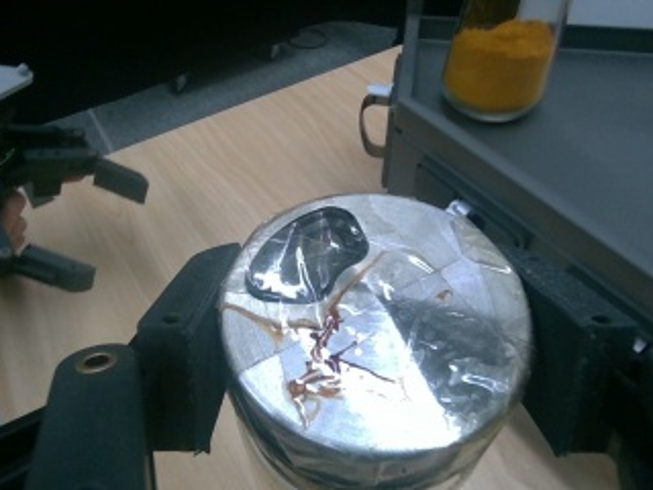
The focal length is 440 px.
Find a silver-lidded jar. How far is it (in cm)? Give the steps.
Pixel: (376, 329)
Edge pixels: (223, 340), (529, 340)
Apparent size = 529 − 223 = 306 px
Actual size ≈ 5.0 cm
Depth = focal length × actual size / apparent size = 440 × 5.0 / 306 = 7.2 cm
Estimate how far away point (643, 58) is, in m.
0.345
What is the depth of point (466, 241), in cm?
8.6
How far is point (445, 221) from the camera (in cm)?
8.9
